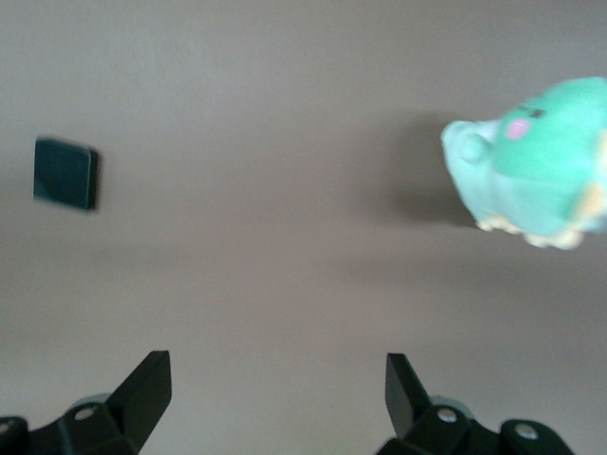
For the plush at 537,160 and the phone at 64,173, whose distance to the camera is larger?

Farther: the phone

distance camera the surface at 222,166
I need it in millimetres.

That's 458 mm.

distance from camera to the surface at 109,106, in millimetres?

Close to 446 mm.

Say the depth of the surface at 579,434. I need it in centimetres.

53.6 cm.

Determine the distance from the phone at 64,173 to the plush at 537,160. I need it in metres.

My estimate is 0.511 m.

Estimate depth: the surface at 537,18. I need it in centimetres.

The surface at 537,18 sits about 39.5 cm away.

